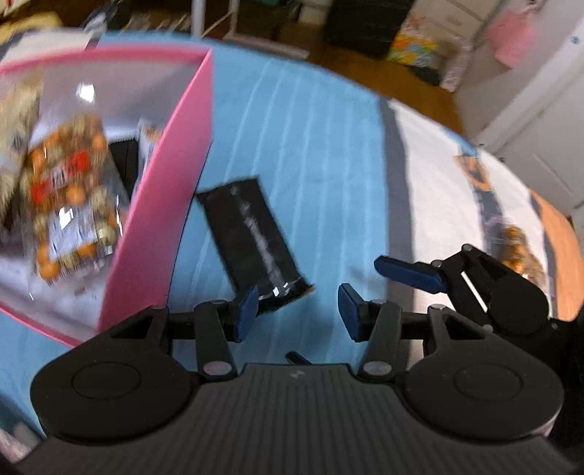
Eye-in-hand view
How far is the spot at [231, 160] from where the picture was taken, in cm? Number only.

25.8

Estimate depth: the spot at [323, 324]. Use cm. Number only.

21.3

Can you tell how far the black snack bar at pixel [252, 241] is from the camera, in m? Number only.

0.205

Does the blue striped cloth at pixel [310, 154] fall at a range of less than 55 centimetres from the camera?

Yes.

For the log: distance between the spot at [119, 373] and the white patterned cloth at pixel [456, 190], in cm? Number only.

38.4

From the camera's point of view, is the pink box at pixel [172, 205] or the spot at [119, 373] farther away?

pink box at pixel [172, 205]

